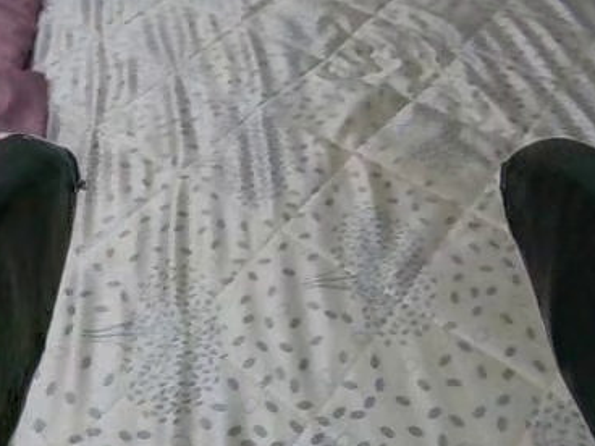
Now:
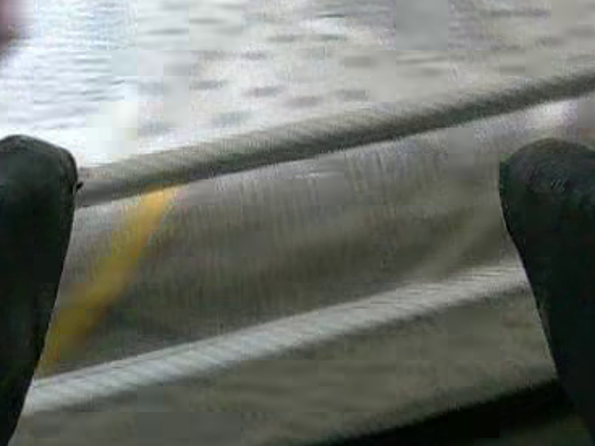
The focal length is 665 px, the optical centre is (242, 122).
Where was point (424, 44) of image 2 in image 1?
out of view
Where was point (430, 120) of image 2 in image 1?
out of view
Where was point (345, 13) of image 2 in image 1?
out of view
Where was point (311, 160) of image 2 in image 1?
out of view
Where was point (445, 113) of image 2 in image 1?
out of view
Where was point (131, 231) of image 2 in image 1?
out of view
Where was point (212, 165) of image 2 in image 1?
out of view
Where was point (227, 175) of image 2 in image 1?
out of view
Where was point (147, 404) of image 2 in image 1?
out of view
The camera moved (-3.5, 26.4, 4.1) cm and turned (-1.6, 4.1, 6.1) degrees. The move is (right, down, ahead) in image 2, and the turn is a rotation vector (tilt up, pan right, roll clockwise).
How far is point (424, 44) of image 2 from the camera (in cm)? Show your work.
Same point in image 1: out of view, so can't triangulate
Estimated depth ≈ 26.6 cm
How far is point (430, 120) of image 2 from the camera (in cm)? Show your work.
Same point in image 1: out of view, so can't triangulate
Estimated depth ≈ 23.9 cm
